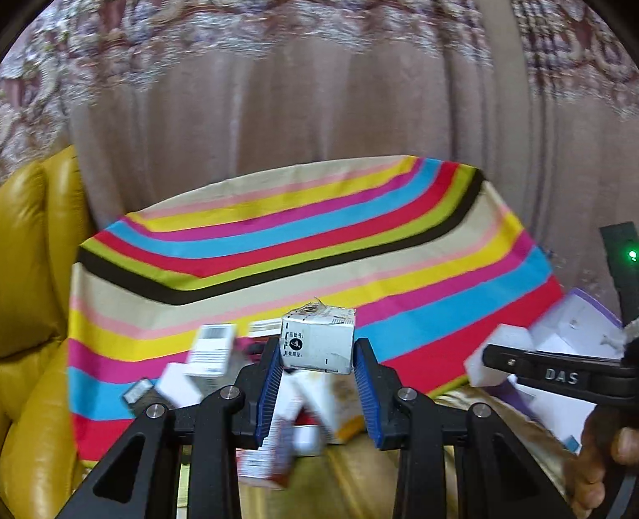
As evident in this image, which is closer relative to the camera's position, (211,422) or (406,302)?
(211,422)

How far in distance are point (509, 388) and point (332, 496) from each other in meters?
0.222

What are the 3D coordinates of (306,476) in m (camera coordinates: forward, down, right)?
(0.142, 0.162, -0.009)

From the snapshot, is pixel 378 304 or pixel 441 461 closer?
pixel 441 461

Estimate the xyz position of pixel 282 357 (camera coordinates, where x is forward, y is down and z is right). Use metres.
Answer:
(0.109, 0.044, -0.017)

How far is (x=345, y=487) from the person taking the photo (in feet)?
0.408

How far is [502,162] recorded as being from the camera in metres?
0.674

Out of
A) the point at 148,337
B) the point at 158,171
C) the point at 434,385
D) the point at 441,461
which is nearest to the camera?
the point at 441,461

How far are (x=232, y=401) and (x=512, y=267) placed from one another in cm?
53.0

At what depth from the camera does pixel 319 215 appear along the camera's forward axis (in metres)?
0.654

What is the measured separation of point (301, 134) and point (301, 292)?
0.452 meters

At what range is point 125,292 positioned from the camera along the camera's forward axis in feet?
1.181

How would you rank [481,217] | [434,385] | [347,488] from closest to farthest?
[347,488]
[434,385]
[481,217]

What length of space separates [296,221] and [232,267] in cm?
20.5

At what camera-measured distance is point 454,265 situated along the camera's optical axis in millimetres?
435

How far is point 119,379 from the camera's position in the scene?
0.856ft

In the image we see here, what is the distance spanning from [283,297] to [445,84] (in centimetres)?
70.3

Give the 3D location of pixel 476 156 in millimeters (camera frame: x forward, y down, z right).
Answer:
(617, -314, 464)

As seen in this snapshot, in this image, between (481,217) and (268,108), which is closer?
(481,217)

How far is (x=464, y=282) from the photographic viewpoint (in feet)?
1.263

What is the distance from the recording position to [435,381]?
237mm

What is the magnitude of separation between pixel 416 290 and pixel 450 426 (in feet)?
1.138

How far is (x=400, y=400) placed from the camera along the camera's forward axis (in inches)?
2.65
